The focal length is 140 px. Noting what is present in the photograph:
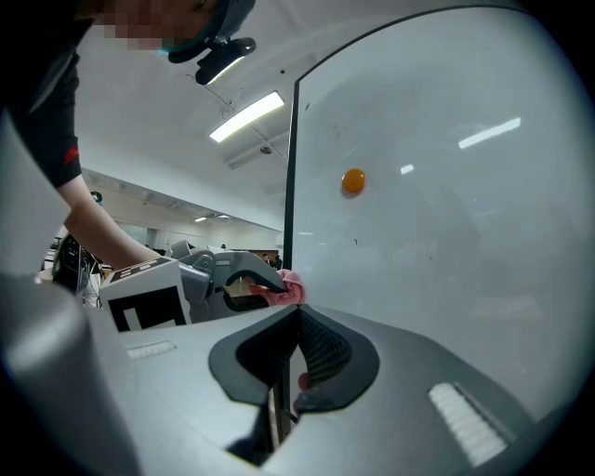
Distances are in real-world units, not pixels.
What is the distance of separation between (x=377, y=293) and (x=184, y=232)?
6.381 m

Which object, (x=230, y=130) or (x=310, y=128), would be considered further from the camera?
(x=230, y=130)

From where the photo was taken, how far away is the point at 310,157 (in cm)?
22.5

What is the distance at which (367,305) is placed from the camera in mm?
138

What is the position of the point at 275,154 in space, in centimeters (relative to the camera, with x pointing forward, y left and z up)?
(264.9, 53.3, 172.9)

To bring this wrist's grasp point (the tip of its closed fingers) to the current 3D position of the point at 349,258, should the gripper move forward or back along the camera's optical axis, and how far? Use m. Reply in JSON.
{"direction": "forward", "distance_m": 0.054}

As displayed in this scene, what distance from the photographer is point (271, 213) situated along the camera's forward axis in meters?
4.291

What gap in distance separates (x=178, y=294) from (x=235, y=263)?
2.73 inches

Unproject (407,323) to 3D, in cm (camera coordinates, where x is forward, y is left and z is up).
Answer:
(10.5, -10.5, -8.4)

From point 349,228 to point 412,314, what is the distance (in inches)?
4.58

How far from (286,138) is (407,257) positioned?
2.822 metres

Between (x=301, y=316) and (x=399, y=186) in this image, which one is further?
(x=399, y=186)

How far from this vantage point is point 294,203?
238 mm

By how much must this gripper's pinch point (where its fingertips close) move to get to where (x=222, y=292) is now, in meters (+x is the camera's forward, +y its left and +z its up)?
(0.025, 0.076, -0.005)

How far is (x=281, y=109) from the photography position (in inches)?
68.10

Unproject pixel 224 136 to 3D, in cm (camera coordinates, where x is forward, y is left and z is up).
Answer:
(150.9, 103.7, 137.2)

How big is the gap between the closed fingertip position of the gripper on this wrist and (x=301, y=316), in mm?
14

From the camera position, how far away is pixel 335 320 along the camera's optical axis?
80 millimetres

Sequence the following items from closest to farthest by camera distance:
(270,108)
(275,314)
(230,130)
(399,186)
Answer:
(275,314), (399,186), (270,108), (230,130)

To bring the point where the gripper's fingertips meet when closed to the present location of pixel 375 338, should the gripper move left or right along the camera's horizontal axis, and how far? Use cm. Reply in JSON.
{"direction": "right", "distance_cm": 4.5}

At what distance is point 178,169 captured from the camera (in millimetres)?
2006

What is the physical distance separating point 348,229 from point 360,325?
0.115 m

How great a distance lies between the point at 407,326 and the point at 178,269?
205mm

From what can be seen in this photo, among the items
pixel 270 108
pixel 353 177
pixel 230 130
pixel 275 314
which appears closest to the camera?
pixel 275 314

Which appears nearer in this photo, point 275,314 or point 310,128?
point 275,314

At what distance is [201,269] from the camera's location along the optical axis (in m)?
0.110

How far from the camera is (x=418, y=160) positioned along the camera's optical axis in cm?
11.0
